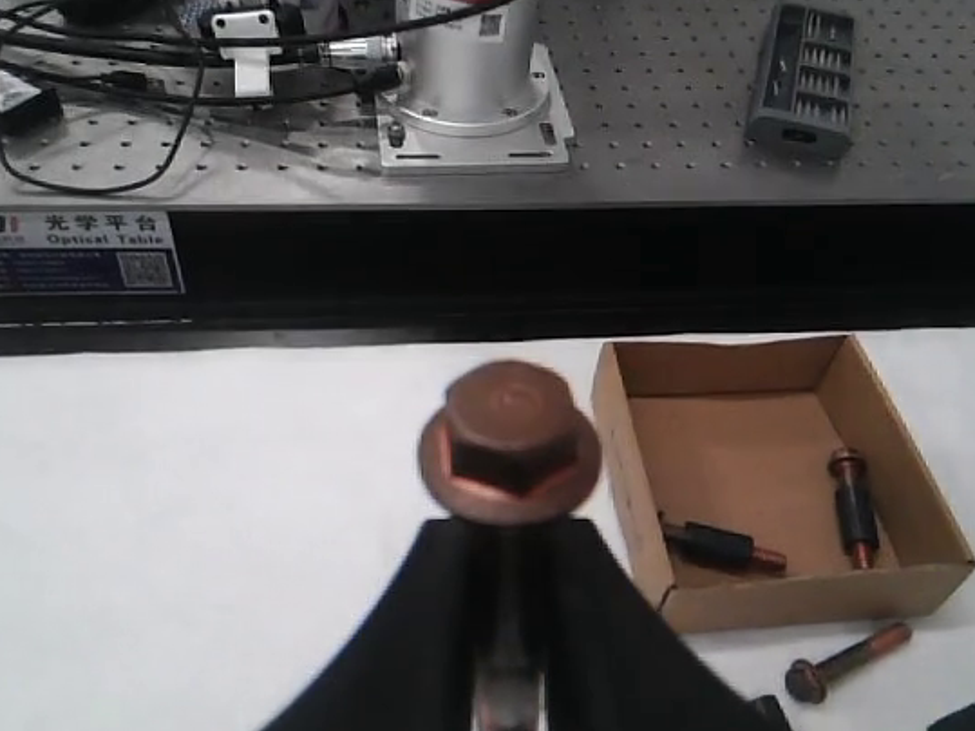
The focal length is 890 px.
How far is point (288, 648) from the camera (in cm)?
41.8
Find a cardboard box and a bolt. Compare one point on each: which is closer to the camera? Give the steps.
Cardboard box: at (719, 435), depth ≈ 52.1 cm
Bolt: at (807, 679), depth ≈ 41.0 cm
Compare the depths: 41.0 < 52.1
Closer: bolt
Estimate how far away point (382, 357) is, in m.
0.55
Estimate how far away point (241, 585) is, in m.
0.44
